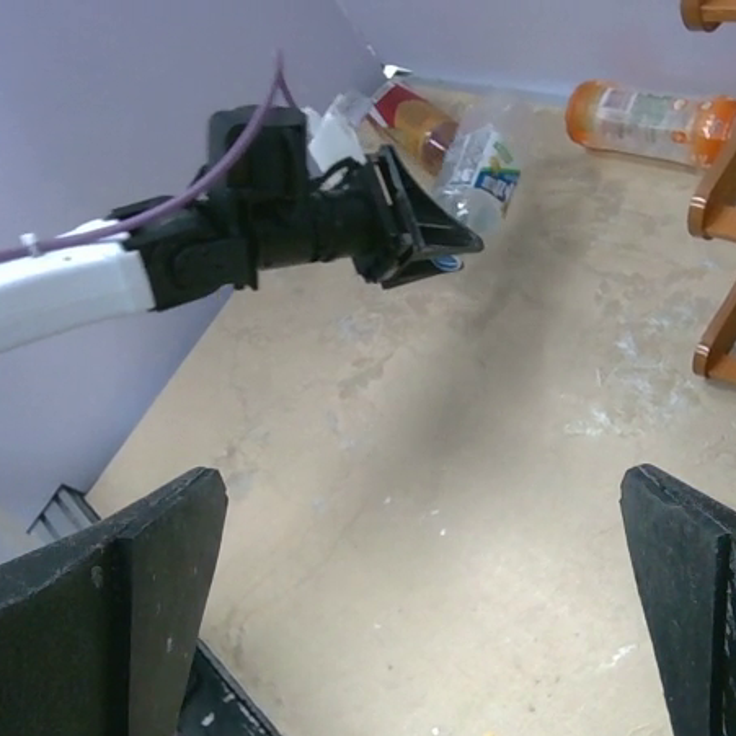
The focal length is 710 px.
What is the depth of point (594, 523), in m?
0.577
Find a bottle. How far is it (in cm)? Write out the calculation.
Pixel: (658, 126)
Opposite edges: (648, 156), (656, 93)
Apparent size = √((656 - 648)² + (156 - 93)²) = 64 px
True size ≈ 5.7 cm
Depth = focal length · true size / apparent size = 710 · 5.7 / 64 = 63.2 cm
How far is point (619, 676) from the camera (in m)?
0.518
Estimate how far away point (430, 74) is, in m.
0.957
